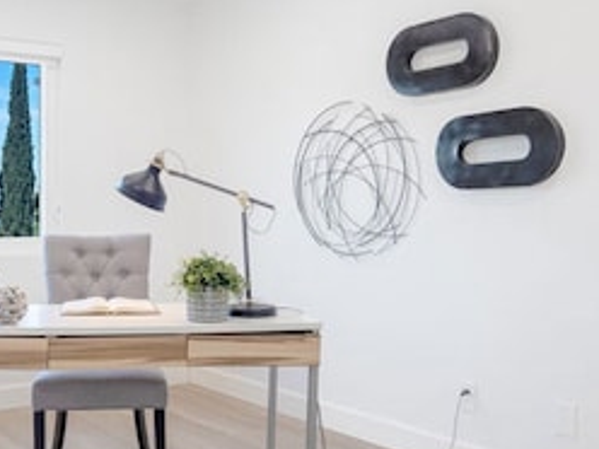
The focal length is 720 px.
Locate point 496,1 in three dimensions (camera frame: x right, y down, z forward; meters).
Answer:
(0.74, -0.89, 3.12)

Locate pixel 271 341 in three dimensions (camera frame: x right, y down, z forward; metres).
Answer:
(-0.10, 0.36, 2.29)

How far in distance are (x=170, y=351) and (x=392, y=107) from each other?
1755 mm

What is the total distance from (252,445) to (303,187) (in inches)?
52.0

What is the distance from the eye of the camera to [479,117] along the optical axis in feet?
10.1

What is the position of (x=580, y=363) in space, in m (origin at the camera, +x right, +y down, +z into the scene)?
(0.96, 0.49, 2.90)

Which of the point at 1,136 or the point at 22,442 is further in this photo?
the point at 1,136

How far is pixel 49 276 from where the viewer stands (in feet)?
9.36

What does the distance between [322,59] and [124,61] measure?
4.18ft

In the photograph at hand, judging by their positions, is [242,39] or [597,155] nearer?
[597,155]

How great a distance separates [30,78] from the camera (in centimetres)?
395

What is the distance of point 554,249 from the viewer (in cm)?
296

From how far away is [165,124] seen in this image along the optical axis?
447 cm

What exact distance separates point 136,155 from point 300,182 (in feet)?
3.68

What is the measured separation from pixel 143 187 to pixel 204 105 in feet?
6.77

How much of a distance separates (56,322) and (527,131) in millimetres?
1885

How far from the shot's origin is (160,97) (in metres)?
4.45

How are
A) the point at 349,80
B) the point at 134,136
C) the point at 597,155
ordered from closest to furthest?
the point at 597,155, the point at 349,80, the point at 134,136

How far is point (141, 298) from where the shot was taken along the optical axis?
9.62ft

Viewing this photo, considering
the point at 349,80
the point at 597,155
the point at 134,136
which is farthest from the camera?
the point at 134,136

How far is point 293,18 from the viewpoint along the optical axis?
3.92 meters

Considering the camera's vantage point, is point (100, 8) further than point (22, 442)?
Yes

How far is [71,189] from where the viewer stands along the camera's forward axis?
4.02 m
